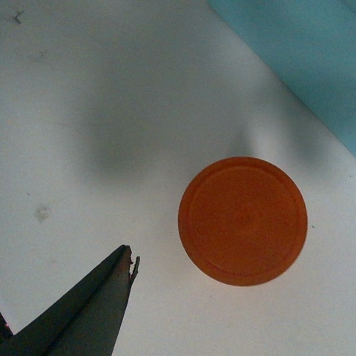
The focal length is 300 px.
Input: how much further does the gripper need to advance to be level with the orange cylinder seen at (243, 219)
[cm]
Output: 0.7 cm
